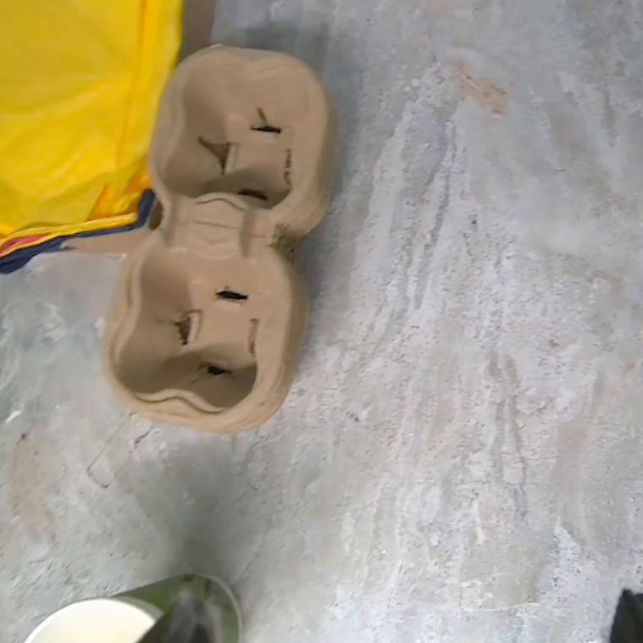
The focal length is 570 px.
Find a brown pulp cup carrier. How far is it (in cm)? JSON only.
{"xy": [207, 321], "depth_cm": 36.6}
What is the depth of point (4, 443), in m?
0.393
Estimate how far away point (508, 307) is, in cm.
39.6
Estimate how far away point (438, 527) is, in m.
0.368
